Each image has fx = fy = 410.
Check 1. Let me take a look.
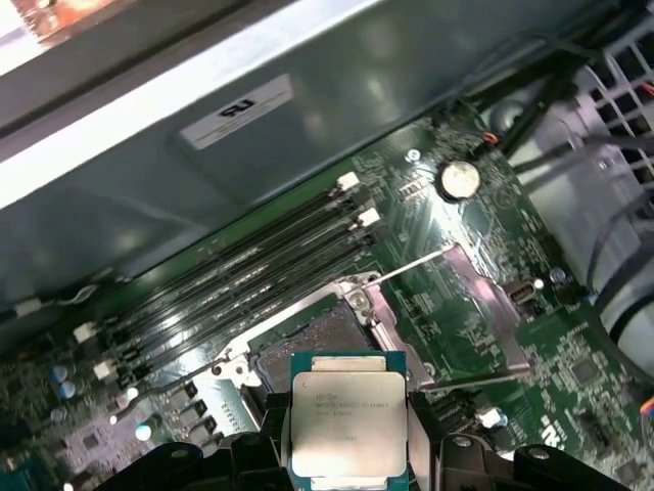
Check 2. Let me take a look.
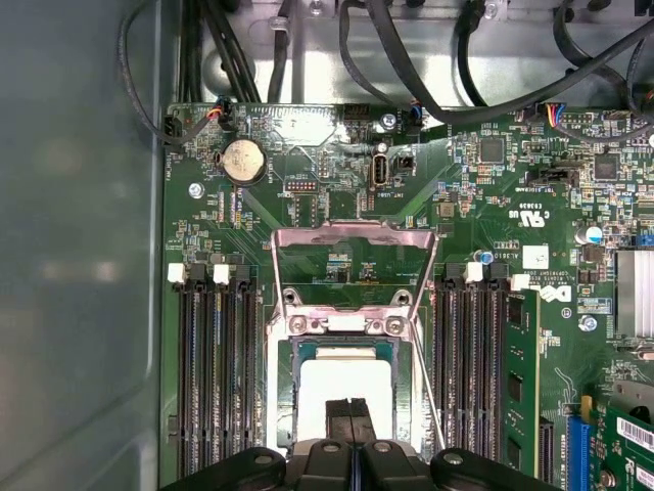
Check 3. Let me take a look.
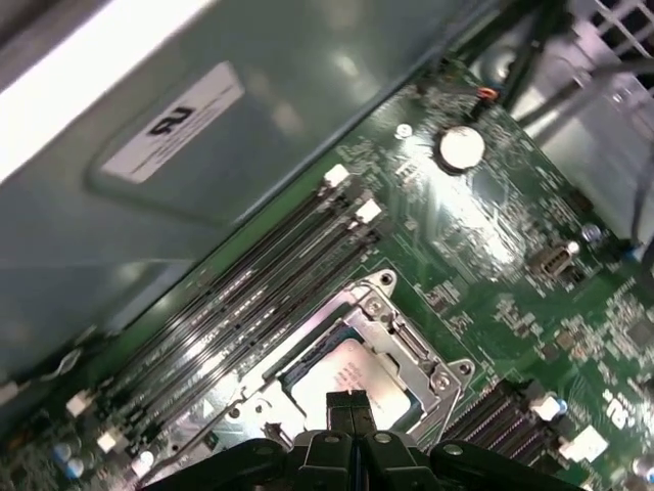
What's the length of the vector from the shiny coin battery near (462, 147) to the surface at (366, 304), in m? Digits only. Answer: 0.084
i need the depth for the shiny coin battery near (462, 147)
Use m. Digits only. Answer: 0.185
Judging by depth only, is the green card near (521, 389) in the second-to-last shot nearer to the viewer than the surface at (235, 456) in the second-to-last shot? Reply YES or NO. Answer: NO.
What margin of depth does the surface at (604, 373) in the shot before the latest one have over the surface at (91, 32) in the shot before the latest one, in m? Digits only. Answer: 0.058
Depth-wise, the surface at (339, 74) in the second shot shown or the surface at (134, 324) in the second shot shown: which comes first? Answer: surface at (134, 324) in the second shot shown
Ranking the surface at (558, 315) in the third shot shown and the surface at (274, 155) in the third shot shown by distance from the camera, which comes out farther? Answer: surface at (558, 315) in the third shot shown
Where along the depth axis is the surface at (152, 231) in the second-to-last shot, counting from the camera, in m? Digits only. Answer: 0.192
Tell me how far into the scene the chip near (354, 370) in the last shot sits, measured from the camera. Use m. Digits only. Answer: 0.181
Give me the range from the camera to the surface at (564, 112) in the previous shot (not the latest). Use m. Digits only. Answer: 0.202
